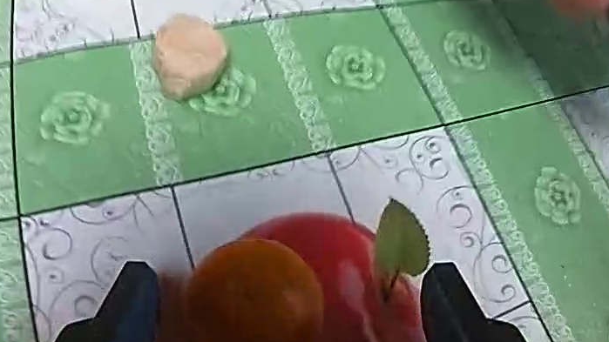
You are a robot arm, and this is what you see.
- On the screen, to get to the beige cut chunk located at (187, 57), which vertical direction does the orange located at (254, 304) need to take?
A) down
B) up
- B)
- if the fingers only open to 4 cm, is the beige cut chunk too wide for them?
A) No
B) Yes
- A)
